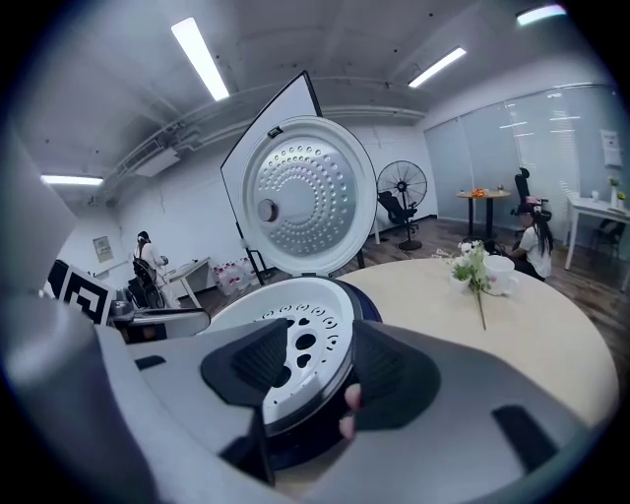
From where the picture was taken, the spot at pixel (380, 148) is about 2.88 m away.
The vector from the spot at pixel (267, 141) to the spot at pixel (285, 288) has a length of 0.26 m.
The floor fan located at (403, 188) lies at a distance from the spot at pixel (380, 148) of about 1.56 m.
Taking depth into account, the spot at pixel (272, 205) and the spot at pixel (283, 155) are 0.09 m apart.
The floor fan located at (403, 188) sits 2.08 m from the camera.
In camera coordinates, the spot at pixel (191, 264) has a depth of 2.41 m.
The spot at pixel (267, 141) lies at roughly 0.22 m from the camera.
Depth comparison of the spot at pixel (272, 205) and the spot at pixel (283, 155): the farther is the spot at pixel (272, 205).
